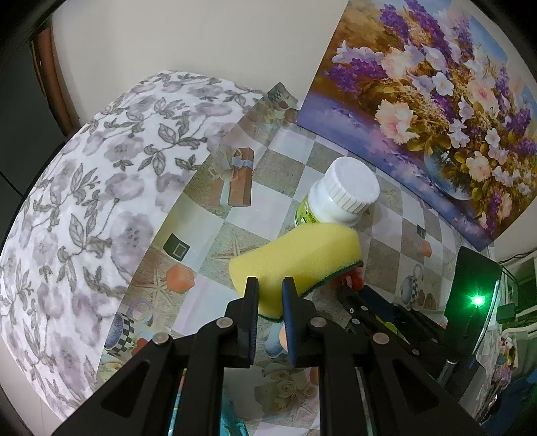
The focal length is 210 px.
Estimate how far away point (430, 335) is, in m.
0.122
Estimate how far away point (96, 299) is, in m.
0.162
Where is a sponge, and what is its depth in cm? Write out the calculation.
Pixel: (318, 252)
Edge pixels: (283, 235), (311, 290)
Size in the image = √((311 − 283)² + (290 − 235)²) = 62 px
Real size ≈ 4.5 cm
Distance = focal length × real size ÷ size in the image = 210 × 4.5 ÷ 62 = 15.2 cm
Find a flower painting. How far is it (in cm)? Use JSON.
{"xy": [415, 87], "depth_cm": 19.6}
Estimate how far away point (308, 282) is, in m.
0.137
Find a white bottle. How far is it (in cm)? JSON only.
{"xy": [347, 189], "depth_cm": 15.3}
